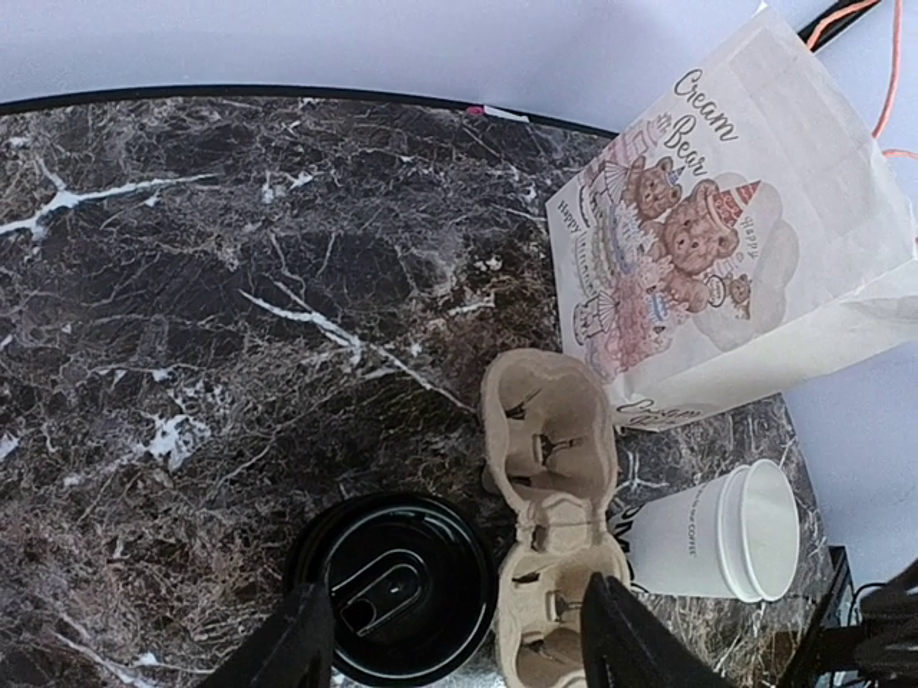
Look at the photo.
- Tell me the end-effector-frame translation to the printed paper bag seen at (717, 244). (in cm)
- Right 15.9 cm, up 3.7 cm, forward 20.3 cm.
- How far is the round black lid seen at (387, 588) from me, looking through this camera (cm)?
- Around 20.0 cm.
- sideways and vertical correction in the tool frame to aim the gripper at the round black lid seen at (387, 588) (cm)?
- Left 2.9 cm, down 9.3 cm.
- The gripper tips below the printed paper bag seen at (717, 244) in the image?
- Yes.
